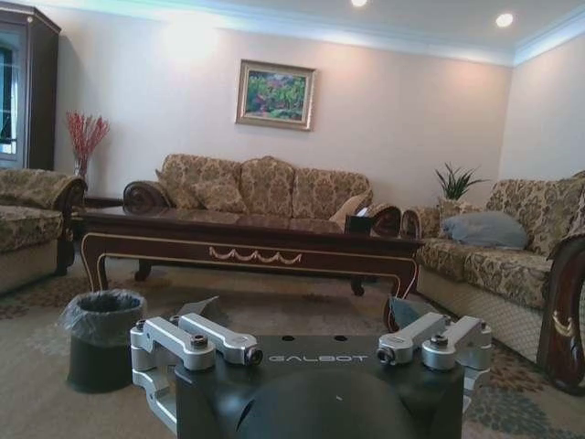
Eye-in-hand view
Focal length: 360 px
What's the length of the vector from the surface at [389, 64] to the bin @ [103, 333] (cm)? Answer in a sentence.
The vector from the surface at [389, 64] to the bin @ [103, 333] has a length of 377.0 cm.
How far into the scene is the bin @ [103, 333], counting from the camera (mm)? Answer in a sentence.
The depth of the bin @ [103, 333] is 1081 mm.
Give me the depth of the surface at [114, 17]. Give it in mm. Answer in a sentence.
The surface at [114, 17] has a depth from the camera of 3526 mm.
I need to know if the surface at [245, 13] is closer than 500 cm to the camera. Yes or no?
yes
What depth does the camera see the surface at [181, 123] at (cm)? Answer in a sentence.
The z-distance from the camera to the surface at [181, 123] is 367.0 cm.
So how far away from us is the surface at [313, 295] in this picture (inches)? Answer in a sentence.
From where the picture was taken, the surface at [313, 295] is about 96.6 in away.
